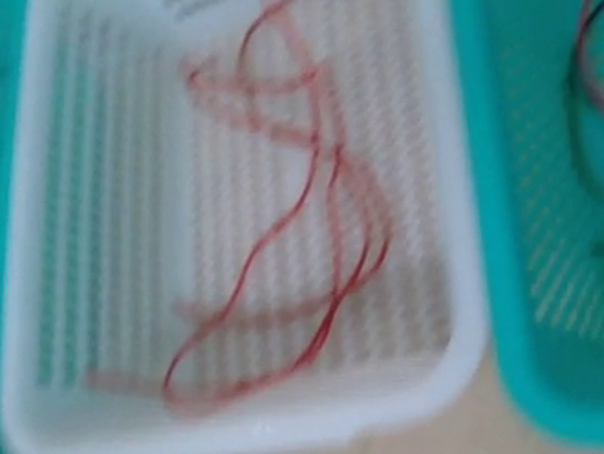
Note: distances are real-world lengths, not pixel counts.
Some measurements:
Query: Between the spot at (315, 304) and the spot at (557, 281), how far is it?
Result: The distance of the spot at (557, 281) from the spot at (315, 304) is about 164 mm.
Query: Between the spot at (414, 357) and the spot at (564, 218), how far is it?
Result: The distance of the spot at (564, 218) from the spot at (414, 357) is about 112 mm.
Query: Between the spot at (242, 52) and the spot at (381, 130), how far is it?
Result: The distance of the spot at (381, 130) from the spot at (242, 52) is about 132 mm.
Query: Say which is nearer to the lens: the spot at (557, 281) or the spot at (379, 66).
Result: Measured from the camera, the closer of the spot at (557, 281) and the spot at (379, 66) is the spot at (557, 281).
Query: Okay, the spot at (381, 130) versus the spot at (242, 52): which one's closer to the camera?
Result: Between the spot at (242, 52) and the spot at (381, 130), the nearer to the camera turns out to be the spot at (381, 130).
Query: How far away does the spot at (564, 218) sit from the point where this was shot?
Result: The distance from the camera to the spot at (564, 218) is 320 mm.
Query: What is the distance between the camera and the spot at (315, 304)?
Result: From the viewpoint of this photo, the spot at (315, 304) is 421 mm away.
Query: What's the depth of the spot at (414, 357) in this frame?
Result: The camera sees the spot at (414, 357) at a depth of 380 mm.
